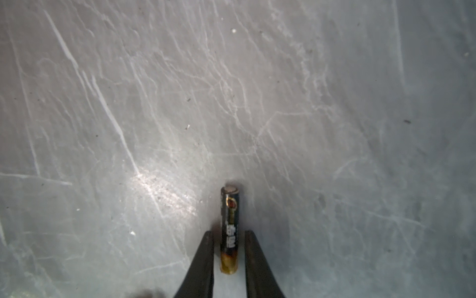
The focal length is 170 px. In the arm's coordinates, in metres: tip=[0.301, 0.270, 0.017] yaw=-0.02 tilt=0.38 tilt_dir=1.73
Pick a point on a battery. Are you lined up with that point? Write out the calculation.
Battery: pixel (230, 194)
Where the gripper would land: (230, 239)
Error right in the image ≈ 0.000 m
Error up in the image ≈ 0.026 m
Image right, in the arm's axes = (cos(yaw), sin(yaw)) = (cos(-0.02), sin(-0.02)) = (1.000, -0.020)
Image up, in the arm's axes = (-sin(yaw), cos(yaw)) = (0.020, 1.000)
Move = error right · image right + error up · image up = 0.000 · (1.000, -0.020) + 0.026 · (0.020, 1.000) = (0.001, 0.026) m
Target = tip + move = (0.301, 0.270) + (0.001, 0.026) = (0.302, 0.296) m
Length of the move = √(0.001² + 0.026²) = 0.026 m
Lined up (within 0.02 m)? 0.026 ≥ 0.02, so no
